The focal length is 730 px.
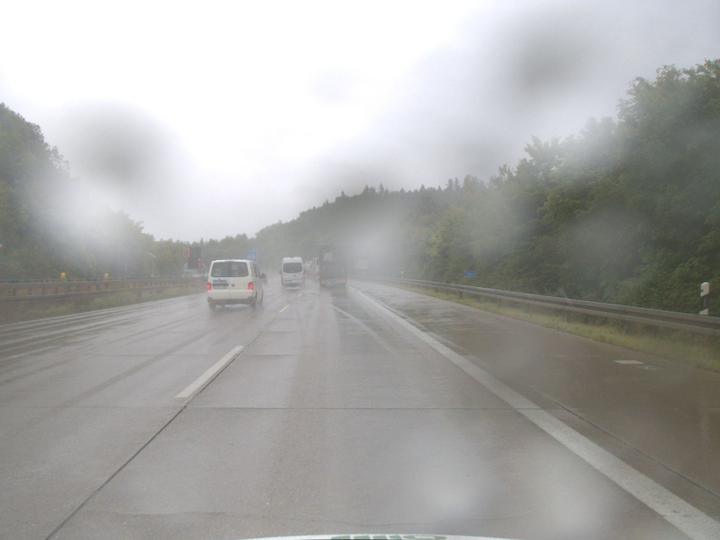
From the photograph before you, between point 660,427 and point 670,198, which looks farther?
point 670,198

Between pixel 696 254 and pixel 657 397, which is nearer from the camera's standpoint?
pixel 657 397

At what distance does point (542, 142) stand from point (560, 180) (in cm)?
569

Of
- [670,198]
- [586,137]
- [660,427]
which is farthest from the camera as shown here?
[586,137]

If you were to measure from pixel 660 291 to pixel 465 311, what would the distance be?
47.1 feet

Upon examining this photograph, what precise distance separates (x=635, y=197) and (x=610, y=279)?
4.14m

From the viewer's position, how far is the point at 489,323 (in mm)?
36021

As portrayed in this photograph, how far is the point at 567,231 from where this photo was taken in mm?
36764

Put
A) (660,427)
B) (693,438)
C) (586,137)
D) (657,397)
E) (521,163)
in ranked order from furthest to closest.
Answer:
(521,163)
(586,137)
(657,397)
(660,427)
(693,438)

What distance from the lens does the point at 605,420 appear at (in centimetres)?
764

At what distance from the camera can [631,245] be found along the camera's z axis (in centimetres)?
2741

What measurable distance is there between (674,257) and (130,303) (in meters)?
25.7

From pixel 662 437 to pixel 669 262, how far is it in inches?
706

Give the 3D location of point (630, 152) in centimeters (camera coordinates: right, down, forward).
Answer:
(892, -370, 2405)

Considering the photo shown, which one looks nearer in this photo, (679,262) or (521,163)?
(679,262)

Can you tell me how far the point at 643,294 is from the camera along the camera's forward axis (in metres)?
23.0

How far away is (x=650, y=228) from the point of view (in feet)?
82.0

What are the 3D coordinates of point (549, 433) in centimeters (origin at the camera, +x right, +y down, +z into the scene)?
(186, 153, 718)

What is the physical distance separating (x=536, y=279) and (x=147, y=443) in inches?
1244

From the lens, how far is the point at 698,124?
2286cm

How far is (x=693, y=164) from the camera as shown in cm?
2204

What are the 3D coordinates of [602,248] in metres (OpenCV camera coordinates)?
(10.18, -0.87, 30.66)

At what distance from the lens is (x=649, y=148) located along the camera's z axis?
22.3 meters
